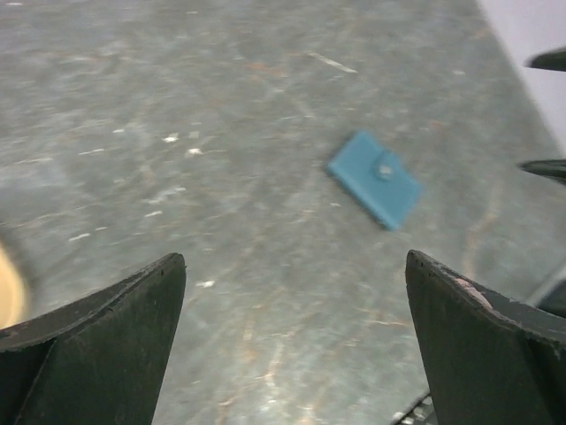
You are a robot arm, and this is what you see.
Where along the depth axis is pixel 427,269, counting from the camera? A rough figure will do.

12 cm.

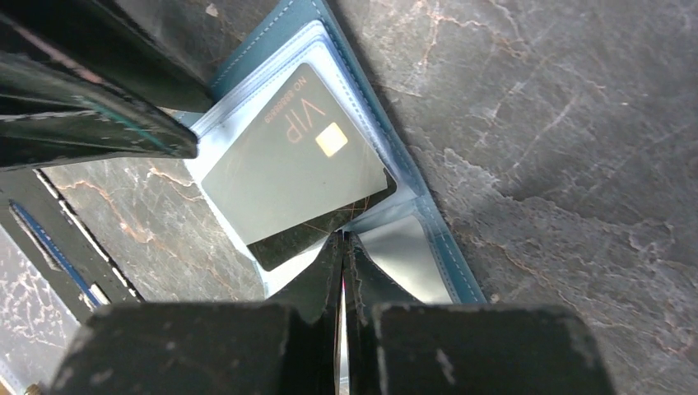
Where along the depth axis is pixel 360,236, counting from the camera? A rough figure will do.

14 cm.

